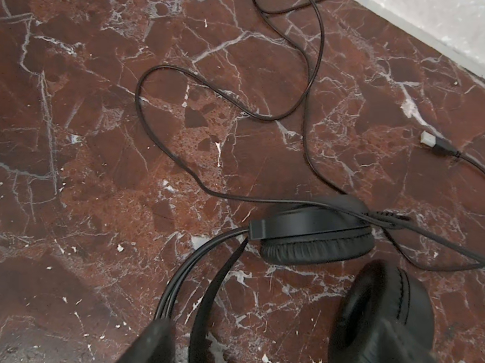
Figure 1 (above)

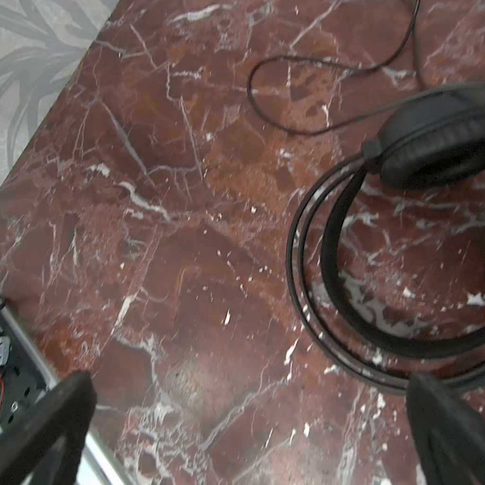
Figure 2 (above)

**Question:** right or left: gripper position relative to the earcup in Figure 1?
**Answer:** left

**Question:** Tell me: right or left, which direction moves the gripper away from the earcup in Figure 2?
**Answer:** left

